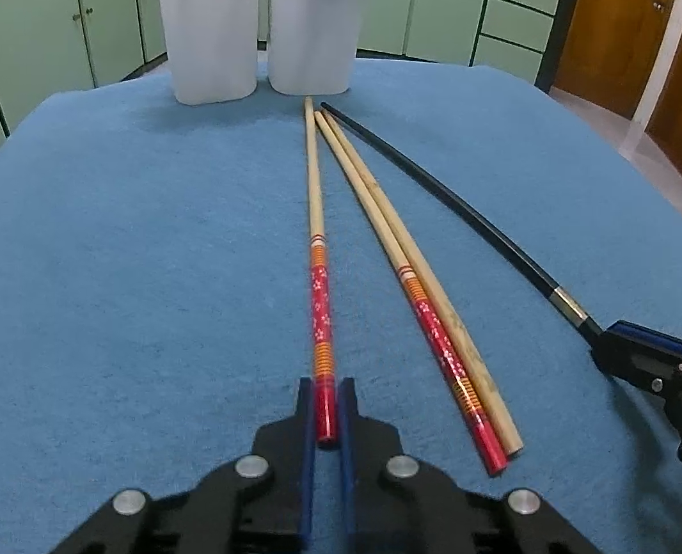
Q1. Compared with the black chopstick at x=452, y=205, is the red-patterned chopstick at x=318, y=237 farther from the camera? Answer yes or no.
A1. no

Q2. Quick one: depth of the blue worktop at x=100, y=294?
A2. roughly 14.2 centimetres

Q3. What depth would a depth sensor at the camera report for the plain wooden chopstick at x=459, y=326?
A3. roughly 14.0 centimetres

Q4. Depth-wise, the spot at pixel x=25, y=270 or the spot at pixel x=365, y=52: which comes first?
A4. the spot at pixel x=25, y=270

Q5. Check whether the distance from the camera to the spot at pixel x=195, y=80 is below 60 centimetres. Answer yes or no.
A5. yes

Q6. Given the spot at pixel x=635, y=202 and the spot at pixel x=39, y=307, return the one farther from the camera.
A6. the spot at pixel x=635, y=202

